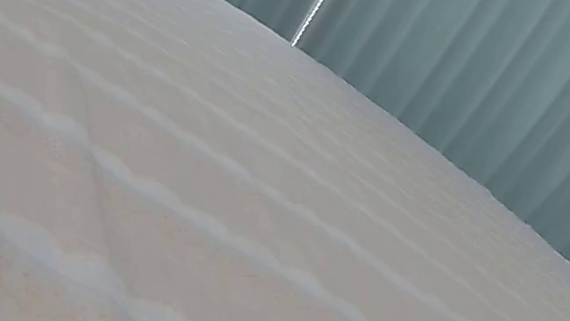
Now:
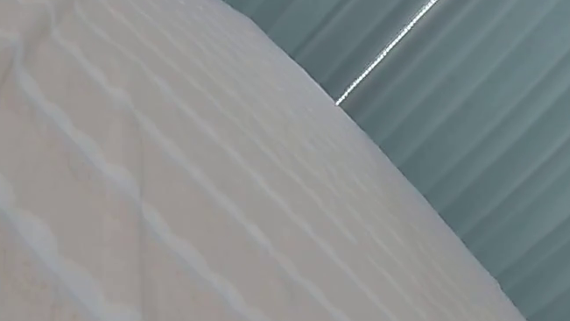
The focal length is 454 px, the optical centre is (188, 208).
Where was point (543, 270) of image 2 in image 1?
[529, 171]
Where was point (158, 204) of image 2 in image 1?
[111, 146]
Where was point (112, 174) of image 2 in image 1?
[53, 122]
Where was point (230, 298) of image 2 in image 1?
[212, 230]
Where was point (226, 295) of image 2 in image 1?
[206, 227]
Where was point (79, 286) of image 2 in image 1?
[27, 239]
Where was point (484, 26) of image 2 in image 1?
out of view
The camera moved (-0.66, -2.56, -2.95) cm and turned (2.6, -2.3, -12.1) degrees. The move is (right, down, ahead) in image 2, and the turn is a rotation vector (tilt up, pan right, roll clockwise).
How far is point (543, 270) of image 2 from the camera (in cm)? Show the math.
In image 1: (529, 171)
Lens distortion: too large to triangulate
Depth ~ 126.9 cm
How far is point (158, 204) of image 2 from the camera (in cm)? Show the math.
In image 1: (111, 146)
Lens distortion: small
With the camera's turn undone = (111, 146) rotated by (-2.6, 2.3, 12.1) degrees = (142, 154)
Shift in y = 154 - 204 = -50 px
Pixels from centre = 154 - 208 = -54 px
Depth = (focal length * move down - pixels from centre * move ahead) / shift = (454 * (-2.56) - (-54) * (-2.95)) / (-50) = (-1162.24 - 159.3) / (-50) = -1321.54 / (-50) = 26.4 cm
